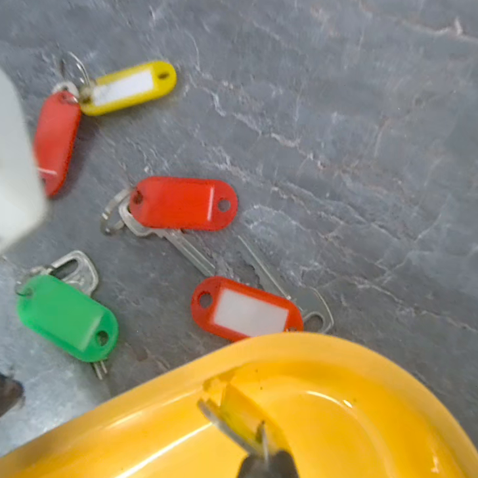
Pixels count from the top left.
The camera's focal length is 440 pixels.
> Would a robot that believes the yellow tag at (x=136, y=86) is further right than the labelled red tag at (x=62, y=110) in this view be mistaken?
no
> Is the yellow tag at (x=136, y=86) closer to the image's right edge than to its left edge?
no
